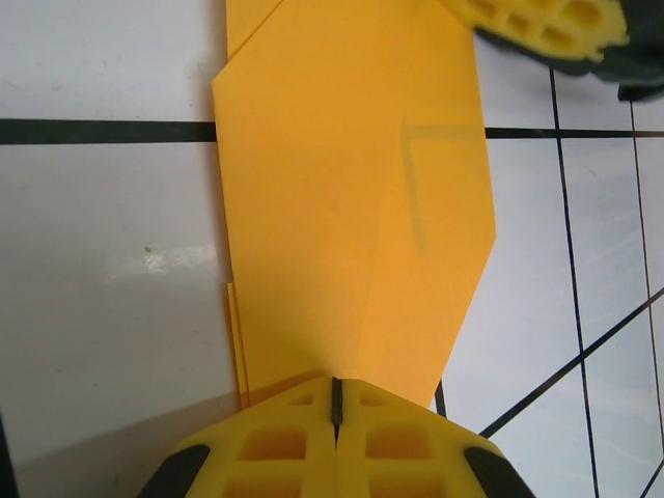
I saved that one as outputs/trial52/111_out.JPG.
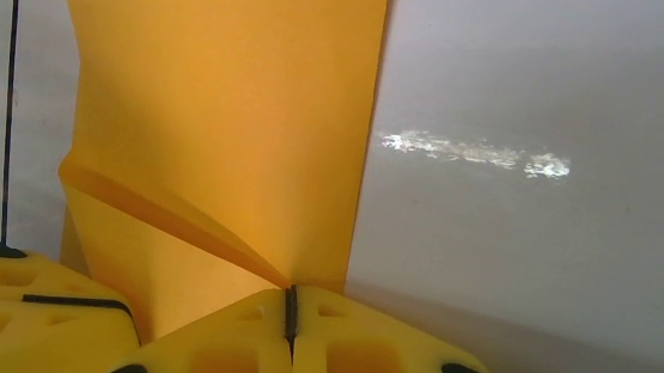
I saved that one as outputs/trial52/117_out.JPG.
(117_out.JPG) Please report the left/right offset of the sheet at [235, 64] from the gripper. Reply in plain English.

My estimate is 1.2 cm to the left.

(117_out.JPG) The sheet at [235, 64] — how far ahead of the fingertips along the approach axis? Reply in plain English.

Around 3.0 cm forward.

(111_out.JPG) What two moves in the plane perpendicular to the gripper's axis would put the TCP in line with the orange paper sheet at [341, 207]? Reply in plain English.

0.1 cm to the right and 3.7 cm up in the end effector's frame.

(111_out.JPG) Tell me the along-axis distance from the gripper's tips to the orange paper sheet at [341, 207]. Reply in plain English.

It's 2.6 cm.

